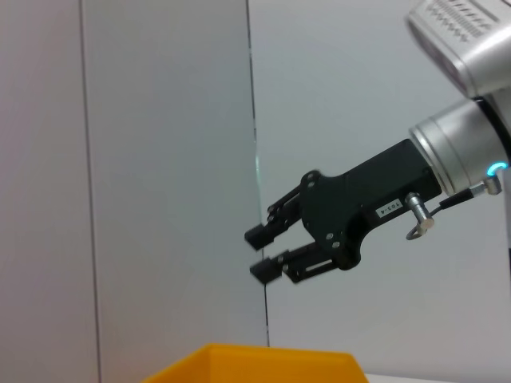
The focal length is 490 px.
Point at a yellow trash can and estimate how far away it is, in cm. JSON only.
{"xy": [217, 363], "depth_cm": 59.5}
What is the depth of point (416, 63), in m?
0.79
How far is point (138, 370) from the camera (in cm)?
59.1
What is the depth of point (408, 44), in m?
0.80
